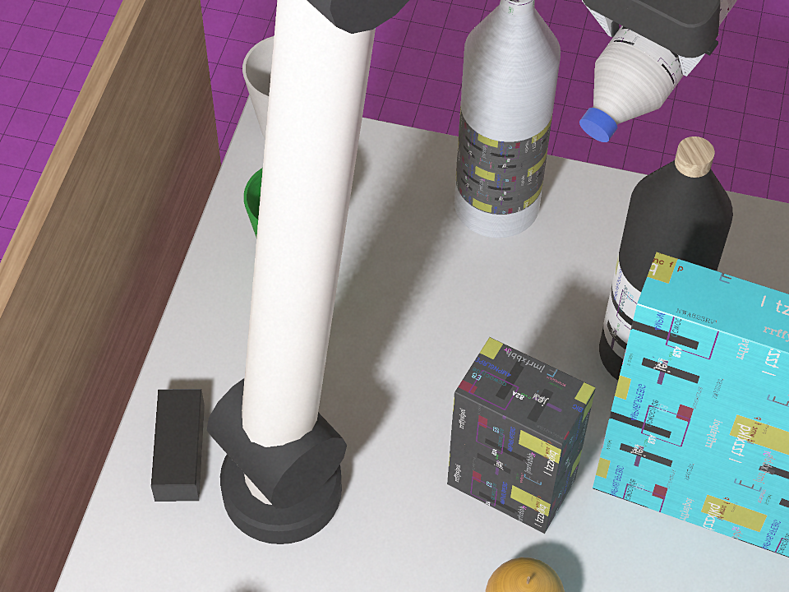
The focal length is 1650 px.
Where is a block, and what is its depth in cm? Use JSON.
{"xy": [177, 445], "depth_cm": 150.5}
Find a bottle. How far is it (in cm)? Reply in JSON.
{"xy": [505, 119], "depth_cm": 152.0}
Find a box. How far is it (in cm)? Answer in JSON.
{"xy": [518, 433], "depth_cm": 137.8}
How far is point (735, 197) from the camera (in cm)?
170.7
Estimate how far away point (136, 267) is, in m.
1.669
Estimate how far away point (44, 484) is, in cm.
152.5
